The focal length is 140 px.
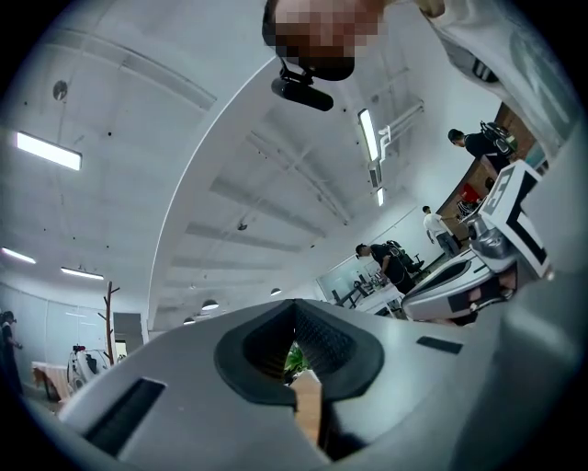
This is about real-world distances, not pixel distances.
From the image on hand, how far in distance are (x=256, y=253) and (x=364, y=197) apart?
443.6cm

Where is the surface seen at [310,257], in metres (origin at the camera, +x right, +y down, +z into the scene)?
(0.798, 1.107, 6.420)

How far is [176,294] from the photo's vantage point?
4.14 metres

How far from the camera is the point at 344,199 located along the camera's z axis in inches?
166.21

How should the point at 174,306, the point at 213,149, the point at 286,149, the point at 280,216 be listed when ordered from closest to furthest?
the point at 213,149
the point at 286,149
the point at 280,216
the point at 174,306

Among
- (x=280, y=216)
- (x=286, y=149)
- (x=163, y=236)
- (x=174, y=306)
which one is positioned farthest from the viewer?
(x=174, y=306)

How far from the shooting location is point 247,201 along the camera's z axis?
2.87 metres

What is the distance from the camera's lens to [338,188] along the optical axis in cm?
368.9

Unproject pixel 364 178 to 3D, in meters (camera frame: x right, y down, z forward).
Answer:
(2.152, -1.682, 3.765)

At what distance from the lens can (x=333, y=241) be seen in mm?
6100

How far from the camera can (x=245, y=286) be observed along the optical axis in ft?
21.51

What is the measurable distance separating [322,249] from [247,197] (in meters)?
4.38

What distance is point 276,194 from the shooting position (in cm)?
313.3

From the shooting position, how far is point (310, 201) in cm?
385.2

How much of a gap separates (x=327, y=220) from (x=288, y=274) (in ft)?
11.00

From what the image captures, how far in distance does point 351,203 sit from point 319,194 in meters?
1.75

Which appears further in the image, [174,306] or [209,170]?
[174,306]

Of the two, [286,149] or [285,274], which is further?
[285,274]

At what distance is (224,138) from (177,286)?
5.46 m

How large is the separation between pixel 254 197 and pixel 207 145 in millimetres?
2329

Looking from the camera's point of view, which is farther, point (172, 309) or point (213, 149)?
point (172, 309)

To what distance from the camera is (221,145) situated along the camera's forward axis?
0.71 meters

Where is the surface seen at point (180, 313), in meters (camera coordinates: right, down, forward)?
(-4.811, 3.413, 4.479)
